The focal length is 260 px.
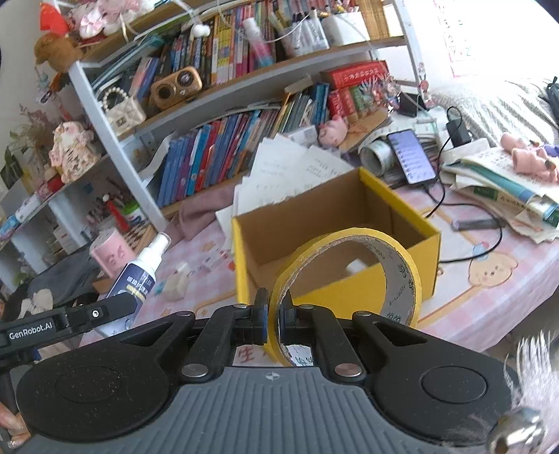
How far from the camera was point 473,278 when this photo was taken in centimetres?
29.6

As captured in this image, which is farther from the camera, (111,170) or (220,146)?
(111,170)

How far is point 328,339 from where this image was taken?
70 millimetres

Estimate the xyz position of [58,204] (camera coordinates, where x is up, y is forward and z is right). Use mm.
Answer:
(110, 770, -829)

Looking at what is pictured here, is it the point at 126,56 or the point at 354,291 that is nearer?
the point at 354,291

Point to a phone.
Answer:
[412, 156]

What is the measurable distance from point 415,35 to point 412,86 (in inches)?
7.23

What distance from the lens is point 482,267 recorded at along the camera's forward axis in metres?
0.300

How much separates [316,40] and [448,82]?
0.833 m

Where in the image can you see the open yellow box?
(430, 240)

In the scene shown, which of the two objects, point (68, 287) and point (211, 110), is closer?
point (68, 287)

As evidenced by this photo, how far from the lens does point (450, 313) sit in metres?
0.277

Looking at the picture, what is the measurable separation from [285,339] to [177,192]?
0.809 meters

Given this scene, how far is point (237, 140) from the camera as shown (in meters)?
0.759

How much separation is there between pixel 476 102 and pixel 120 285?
1.261 meters

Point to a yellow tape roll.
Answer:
[349,276]

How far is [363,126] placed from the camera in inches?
26.73

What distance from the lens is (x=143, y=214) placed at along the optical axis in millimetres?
832

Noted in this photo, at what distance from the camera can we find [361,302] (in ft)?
0.907

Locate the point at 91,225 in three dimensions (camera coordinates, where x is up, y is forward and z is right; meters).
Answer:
(0.031, 0.903, -0.743)
